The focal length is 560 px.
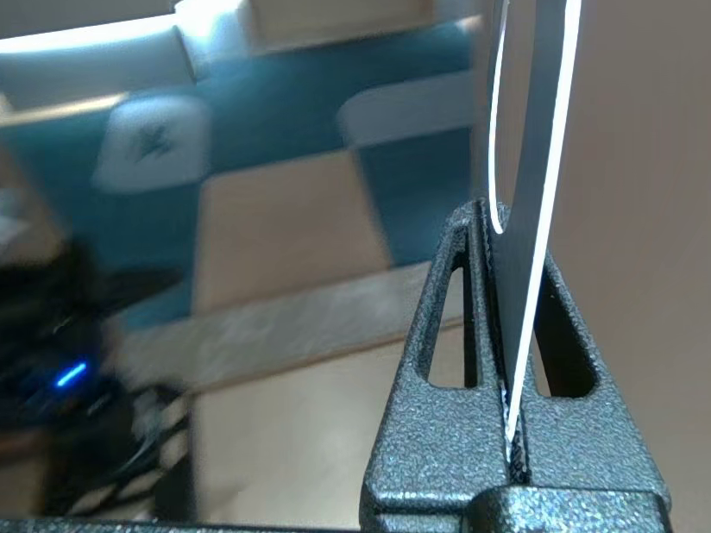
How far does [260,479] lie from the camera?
3.824ft

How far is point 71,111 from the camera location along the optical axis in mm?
2766

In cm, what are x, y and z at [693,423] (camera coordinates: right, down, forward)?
(30.5, 14.4, 47.0)

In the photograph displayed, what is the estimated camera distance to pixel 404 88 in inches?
95.20

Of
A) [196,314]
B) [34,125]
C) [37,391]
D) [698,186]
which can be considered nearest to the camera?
[698,186]

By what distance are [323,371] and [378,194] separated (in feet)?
2.363

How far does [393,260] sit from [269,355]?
434 mm

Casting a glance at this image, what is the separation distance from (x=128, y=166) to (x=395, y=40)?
4.772ft

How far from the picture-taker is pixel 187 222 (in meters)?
1.907

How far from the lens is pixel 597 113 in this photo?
552 millimetres

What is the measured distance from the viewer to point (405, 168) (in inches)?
76.29

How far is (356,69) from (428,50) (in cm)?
37.8

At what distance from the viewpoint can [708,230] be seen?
0.394 m

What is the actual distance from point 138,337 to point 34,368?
1074 mm

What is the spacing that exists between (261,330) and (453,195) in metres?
0.748

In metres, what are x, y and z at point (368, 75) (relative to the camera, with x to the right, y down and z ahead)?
(0.065, -0.884, 2.570)

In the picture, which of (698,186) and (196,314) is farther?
(196,314)

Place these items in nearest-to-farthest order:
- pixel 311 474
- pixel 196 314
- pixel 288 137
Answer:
pixel 311 474
pixel 196 314
pixel 288 137

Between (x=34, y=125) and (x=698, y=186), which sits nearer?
(x=698, y=186)

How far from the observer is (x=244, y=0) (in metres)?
2.855

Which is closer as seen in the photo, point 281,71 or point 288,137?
point 288,137

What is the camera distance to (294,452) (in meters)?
1.196

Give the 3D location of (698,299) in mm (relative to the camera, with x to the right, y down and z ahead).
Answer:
(282, 28, 425)
